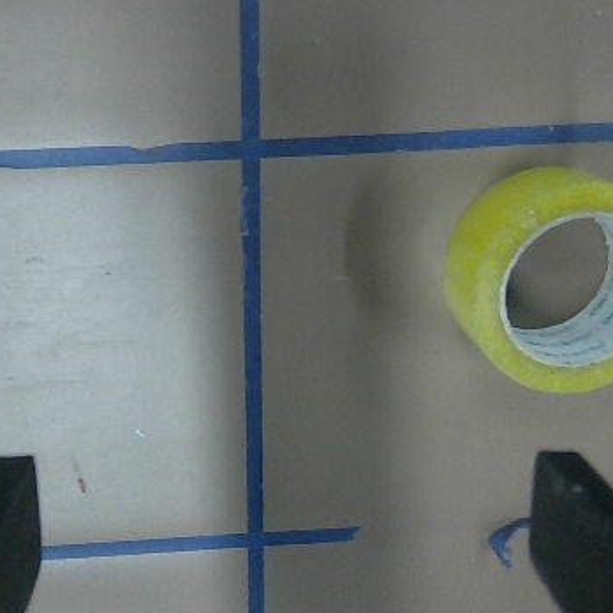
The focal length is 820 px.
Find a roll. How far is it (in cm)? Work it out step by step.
Pixel: (575, 354)
Opposite edges: (528, 385), (600, 178)
Apparent span = √((600 - 528)² + (385 - 178)²) = 219 px
True span ≈ 10.7 cm
Distance = focal length · true span / apparent span = 820 · 10.7 / 219 = 40.1 cm
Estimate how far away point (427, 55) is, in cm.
41.3
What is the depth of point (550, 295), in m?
0.458
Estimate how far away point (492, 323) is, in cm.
40.2
